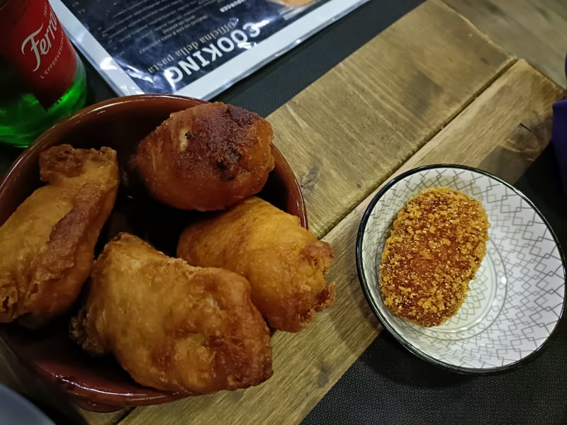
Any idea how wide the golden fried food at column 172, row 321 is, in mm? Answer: 55 millimetres
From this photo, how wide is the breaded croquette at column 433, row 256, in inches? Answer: 2.2 inches
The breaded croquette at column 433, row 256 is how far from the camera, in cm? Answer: 44.1 centimetres
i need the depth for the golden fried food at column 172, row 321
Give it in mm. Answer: 318 millimetres
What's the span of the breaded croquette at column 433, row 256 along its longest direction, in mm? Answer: 81 millimetres
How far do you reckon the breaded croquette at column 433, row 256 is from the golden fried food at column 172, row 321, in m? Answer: 0.184 metres
